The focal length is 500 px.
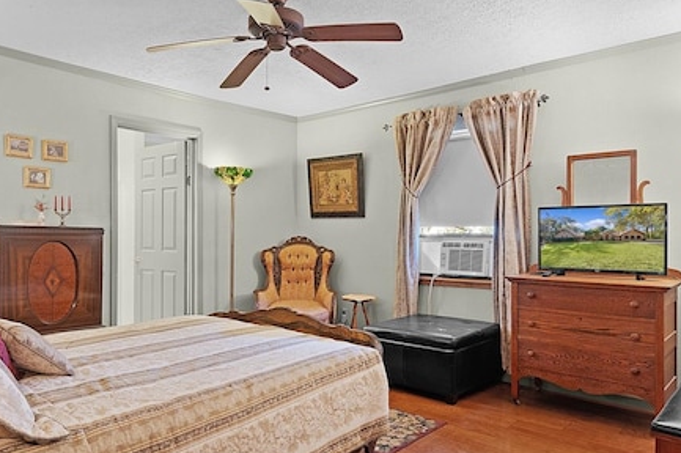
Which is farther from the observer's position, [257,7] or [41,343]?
[257,7]

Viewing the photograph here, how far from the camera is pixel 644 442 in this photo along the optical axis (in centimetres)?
317

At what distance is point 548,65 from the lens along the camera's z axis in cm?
419

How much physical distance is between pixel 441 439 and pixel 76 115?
12.0ft

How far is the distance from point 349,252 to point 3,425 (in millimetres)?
4357

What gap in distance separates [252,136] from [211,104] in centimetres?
59

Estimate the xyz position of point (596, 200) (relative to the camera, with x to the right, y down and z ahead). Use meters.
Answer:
(1.91, -0.19, 3.99)

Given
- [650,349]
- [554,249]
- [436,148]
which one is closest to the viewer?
[650,349]

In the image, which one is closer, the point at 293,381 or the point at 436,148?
the point at 293,381

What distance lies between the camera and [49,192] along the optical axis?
3767mm

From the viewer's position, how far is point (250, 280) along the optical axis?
17.7 ft

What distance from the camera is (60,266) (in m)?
3.43

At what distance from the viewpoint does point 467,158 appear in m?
4.68

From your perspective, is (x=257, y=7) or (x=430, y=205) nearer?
(x=257, y=7)

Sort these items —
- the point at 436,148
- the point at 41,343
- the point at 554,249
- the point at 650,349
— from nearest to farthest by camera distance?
the point at 41,343 → the point at 650,349 → the point at 554,249 → the point at 436,148

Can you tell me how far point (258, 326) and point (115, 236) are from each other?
1972 millimetres

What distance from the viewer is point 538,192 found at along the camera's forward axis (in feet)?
13.9

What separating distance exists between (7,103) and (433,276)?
3840 mm

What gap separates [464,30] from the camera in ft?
11.3

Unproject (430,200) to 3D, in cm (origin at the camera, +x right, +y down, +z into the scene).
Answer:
(84, -24, 490)

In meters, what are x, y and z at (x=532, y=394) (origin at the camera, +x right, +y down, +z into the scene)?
(1.51, 1.34, 4.08)

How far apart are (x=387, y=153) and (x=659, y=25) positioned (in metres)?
2.36

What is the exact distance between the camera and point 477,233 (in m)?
4.66
